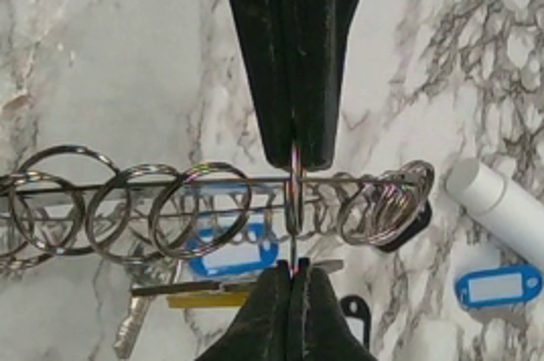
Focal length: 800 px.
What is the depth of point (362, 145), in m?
0.427
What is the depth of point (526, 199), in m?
0.456
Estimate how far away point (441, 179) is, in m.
0.458
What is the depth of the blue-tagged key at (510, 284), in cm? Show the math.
True size ≈ 4.8 cm
Edges: (458, 293), (542, 280)
Size in pixels = √((542 − 458)² + (293 − 280)²) = 85 px
Distance from the camera = focal length × true size / size in pixels = 800 × 4.8 / 85 = 45.2 cm
